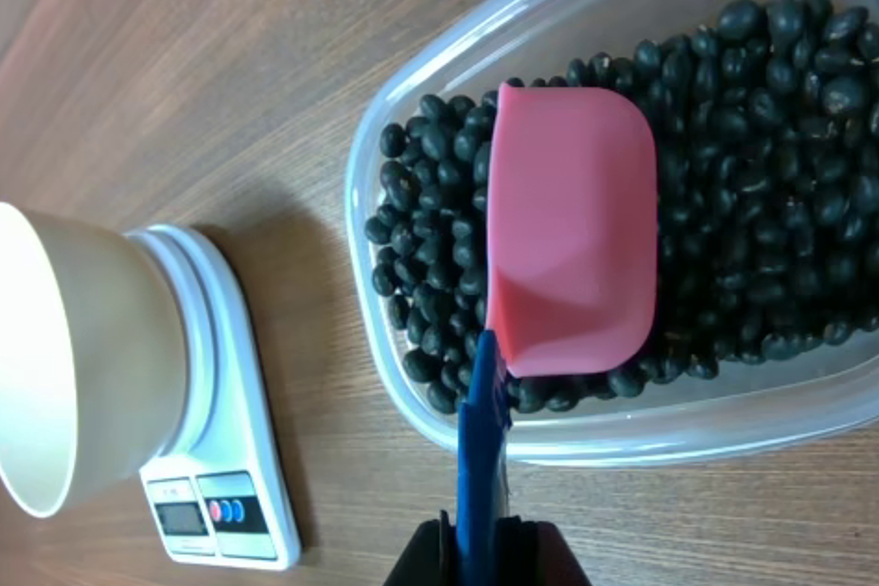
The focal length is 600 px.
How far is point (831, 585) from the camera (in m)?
0.18
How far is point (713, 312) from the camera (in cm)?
16.0
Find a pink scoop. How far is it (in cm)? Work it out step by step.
Pixel: (570, 193)
Opposite edges: (572, 88), (572, 373)
Apparent size = 373 - 88 = 285 px
Actual size ≈ 6.5 cm
Depth = focal length × actual size / apparent size = 600 × 6.5 / 285 = 13.7 cm
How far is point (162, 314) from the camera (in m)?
0.32
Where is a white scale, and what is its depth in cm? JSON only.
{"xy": [212, 481], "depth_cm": 36.4}
